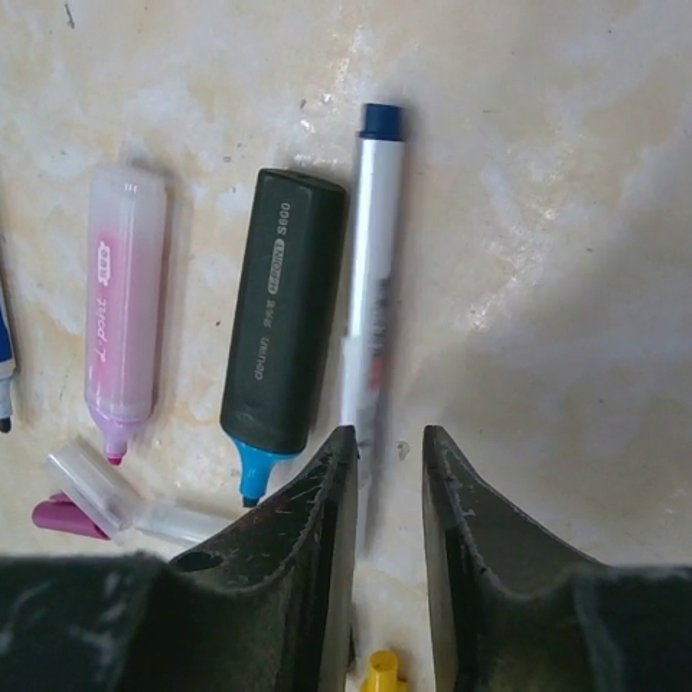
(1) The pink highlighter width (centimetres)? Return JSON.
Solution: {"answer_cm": 2}
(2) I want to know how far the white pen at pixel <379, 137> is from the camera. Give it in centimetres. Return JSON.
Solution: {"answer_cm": 14}
